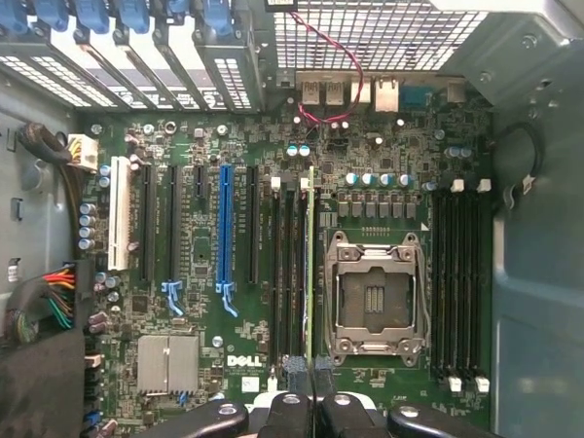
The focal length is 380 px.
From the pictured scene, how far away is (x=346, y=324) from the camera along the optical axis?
29.3 centimetres

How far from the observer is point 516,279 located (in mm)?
272

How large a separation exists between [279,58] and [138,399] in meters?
0.273

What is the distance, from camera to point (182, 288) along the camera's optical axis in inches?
11.72

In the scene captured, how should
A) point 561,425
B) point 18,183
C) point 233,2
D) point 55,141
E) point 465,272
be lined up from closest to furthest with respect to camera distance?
point 233,2 → point 561,425 → point 18,183 → point 55,141 → point 465,272

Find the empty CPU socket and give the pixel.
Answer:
(373, 300)

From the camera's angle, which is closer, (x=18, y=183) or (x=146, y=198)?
(x=18, y=183)

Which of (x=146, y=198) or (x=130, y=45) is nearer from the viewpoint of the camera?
(x=130, y=45)

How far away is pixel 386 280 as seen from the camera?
0.968 ft

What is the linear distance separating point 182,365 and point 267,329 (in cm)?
7.0

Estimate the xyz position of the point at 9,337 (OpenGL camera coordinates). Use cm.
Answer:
(-17.1, -7.1, -22.6)

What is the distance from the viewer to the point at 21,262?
246 mm

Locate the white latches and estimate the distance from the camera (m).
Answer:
(275, 183), 0.283 m

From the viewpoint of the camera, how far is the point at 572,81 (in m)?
0.209

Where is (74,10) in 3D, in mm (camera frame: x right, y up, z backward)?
(-108, 103, -189)

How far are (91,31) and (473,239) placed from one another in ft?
0.941

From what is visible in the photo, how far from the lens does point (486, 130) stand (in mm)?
303

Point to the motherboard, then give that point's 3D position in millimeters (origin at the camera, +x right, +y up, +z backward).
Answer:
(202, 280), at (-69, -48, -298)

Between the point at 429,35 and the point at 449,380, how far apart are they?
0.776ft

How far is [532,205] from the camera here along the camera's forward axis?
0.838 ft
